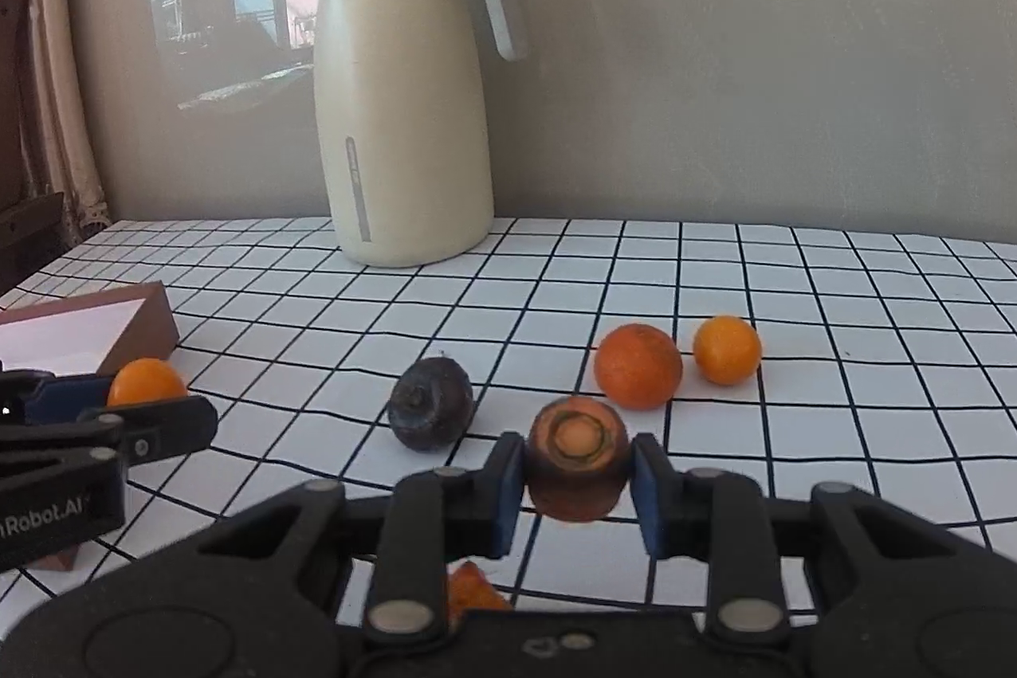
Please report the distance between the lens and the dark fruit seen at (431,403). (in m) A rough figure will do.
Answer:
0.26
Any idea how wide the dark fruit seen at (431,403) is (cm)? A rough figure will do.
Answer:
4
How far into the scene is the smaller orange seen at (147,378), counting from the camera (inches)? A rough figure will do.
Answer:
6
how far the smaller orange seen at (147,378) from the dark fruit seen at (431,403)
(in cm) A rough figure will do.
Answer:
13
